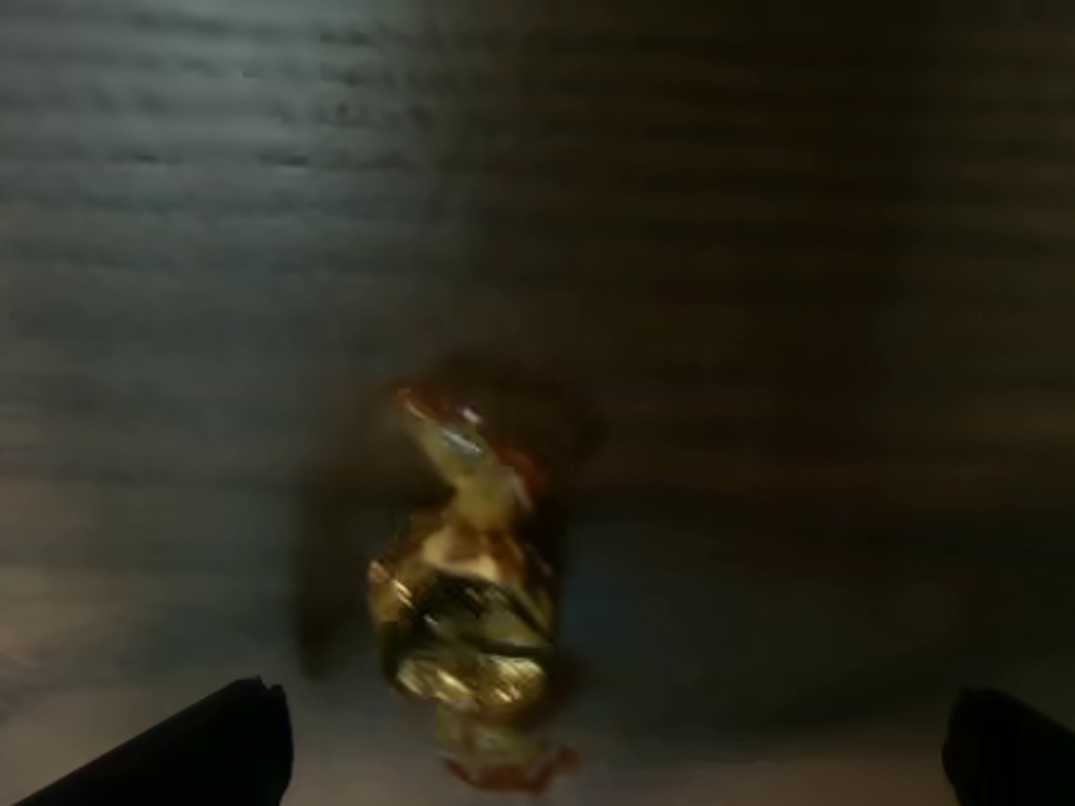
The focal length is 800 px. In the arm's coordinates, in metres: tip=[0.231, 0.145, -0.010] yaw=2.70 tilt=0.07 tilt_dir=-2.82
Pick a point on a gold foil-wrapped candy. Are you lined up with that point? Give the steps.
Gold foil-wrapped candy: at (469, 615)
Where the gripper would land: (627, 658)
Error right in the picture ≈ -0.018 m
Error up in the picture ≈ 0.016 m
Picture right, in the arm's axes = (cos(yaw), sin(yaw)) = (cos(2.70), sin(2.70)) = (-0.904, 0.427)
Picture up, in the arm's axes = (-sin(yaw), cos(yaw)) = (-0.427, -0.904)
Move = error right * picture right + error up * picture up = -0.018 * (-0.904, 0.427) + 0.016 * (-0.427, -0.904) = (0.009, -0.022) m
Target = tip + move = (0.231, 0.145) + (0.009, -0.022) = (0.240, 0.123) m
Length of the move = sqrt(0.009^2 + (-0.022)^2) = 0.024 m
Lined up (within 0.02 m)? 0.024 >= 0.02, so no
